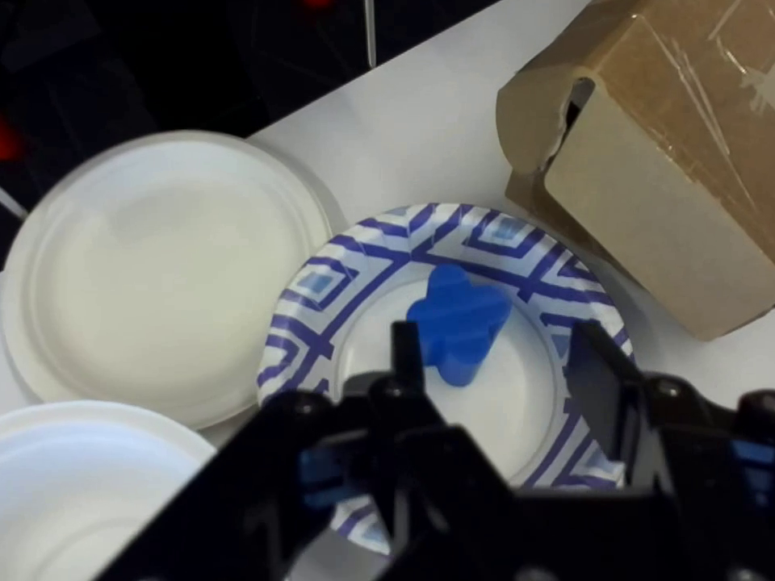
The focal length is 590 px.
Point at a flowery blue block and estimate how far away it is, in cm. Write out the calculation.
Pixel: (458, 323)
Edge pixels: (415, 301), (491, 345)
Apparent size = √((491 - 415)² + (345 - 301)²) = 88 px
Physical size ≈ 3.5 cm
Distance = focal length · physical size / apparent size = 590 · 3.5 / 88 = 23.5 cm
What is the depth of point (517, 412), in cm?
26.8
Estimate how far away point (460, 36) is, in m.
0.35
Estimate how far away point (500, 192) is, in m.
0.31
